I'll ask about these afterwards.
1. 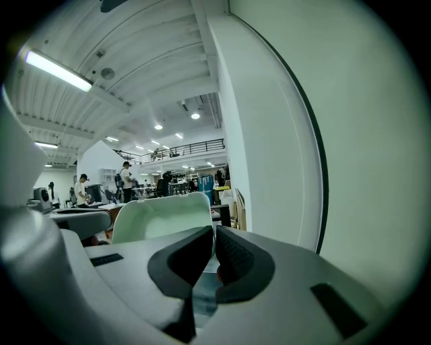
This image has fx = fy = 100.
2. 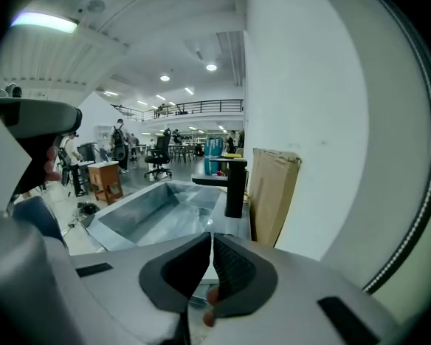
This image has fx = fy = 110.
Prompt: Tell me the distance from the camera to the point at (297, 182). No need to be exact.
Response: Roughly 138 mm from the viewpoint.

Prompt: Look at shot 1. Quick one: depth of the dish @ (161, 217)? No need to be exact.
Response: Somewhere near 141 mm.

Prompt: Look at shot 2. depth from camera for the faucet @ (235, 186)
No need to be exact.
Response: Approximately 302 mm.

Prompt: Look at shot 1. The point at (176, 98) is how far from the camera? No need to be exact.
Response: It's roughly 1604 mm from the lens.

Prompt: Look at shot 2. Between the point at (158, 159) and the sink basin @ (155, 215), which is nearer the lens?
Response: The sink basin @ (155, 215), I think.

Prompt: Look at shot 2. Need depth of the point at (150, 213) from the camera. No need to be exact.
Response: 497 mm or so.

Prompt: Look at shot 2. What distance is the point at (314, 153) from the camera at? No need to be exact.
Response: About 102 mm.

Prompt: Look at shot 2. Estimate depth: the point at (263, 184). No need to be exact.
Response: Roughly 296 mm from the viewpoint.

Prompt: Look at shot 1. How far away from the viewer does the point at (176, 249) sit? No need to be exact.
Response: It's 52 mm away.

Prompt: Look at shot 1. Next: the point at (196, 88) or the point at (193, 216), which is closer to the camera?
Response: I'd say the point at (193, 216).

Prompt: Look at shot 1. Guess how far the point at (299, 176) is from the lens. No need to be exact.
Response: 231 mm from the camera.

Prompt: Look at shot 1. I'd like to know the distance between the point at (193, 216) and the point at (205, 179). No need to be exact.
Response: ~2772 mm

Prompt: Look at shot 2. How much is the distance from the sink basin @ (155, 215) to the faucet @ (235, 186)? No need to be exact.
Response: approx 436 mm

